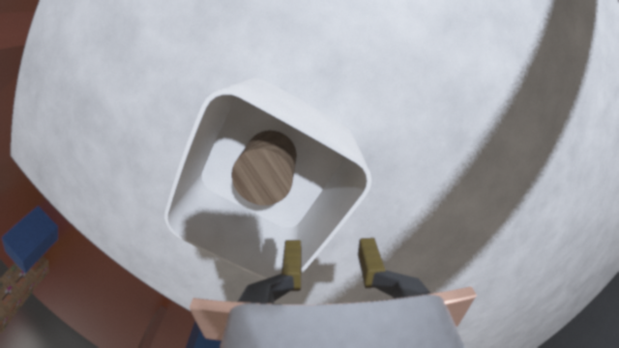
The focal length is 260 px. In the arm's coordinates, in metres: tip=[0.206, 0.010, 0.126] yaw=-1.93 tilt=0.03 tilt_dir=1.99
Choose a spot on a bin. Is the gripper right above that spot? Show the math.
Bin: at (259, 226)
Spot straight below the gripper: (323, 167)
Offset right in the image ≈ -0.058 m
Offset up in the image ≈ -0.052 m
Image right, in the arm's axes = (cos(yaw), sin(yaw)) = (cos(-1.93), sin(-1.93)) = (-0.352, -0.936)
Image up, in the arm's axes = (-sin(yaw), cos(yaw)) = (0.936, -0.352)
Move = offset right · image right + offset up · image up = -0.058 · (-0.352, -0.936) + (-0.052) · (0.936, -0.352) = (-0.028, 0.073) m
Goal = tip + move = (0.206, 0.010) + (-0.028, 0.073) = (0.178, 0.083) m
Distance to move = √((-0.028)² + 0.073²) = 0.078 m
Lined up (within 0.02 m)? 0.078 ≥ 0.02, so no
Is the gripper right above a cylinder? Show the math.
Cylinder: at (265, 168)
Spot straight below the gripper: (323, 167)
Offset right in the image ≈ -0.042 m
Offset up in the image ≈ 0.020 m
Image right, in the arm's axes = (cos(yaw), sin(yaw)) = (cos(-1.93), sin(-1.93)) = (-0.352, -0.936)
Image up, in the arm's axes = (-sin(yaw), cos(yaw)) = (0.936, -0.352)
Move = offset right · image right + offset up · image up = -0.042 · (-0.352, -0.936) + 0.020 · (0.936, -0.352) = (0.034, 0.032) m
Goal = tip + move = (0.206, 0.010) + (0.034, 0.032) = (0.240, 0.042) m
Distance to move = √(0.034² + 0.032²) = 0.047 m
Lined up (within 0.02 m)? 0.047 ≥ 0.02, so no
